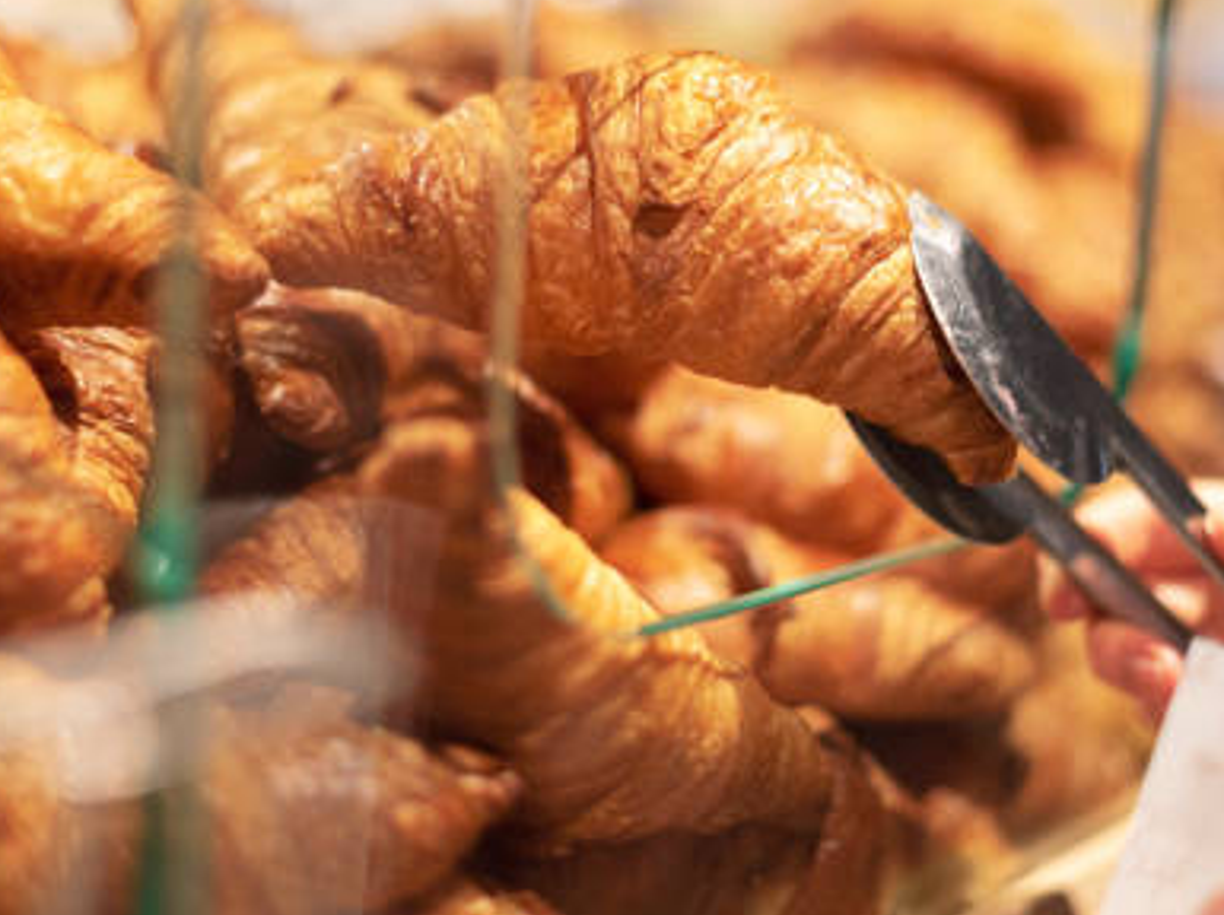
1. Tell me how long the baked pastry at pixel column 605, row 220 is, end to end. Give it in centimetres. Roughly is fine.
16 cm
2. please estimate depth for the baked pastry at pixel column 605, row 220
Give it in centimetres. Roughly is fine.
47 cm
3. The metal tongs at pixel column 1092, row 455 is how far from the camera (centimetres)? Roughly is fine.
51 cm
